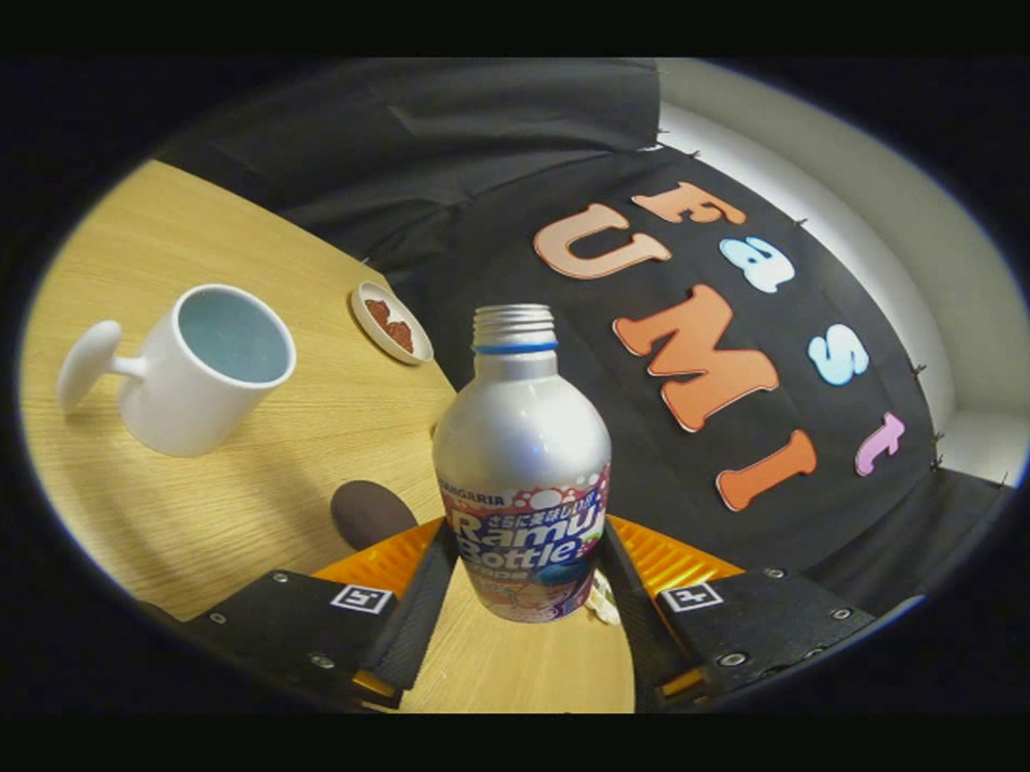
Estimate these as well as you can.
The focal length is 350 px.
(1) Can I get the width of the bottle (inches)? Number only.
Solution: 2.3
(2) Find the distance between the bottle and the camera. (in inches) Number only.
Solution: 4.1
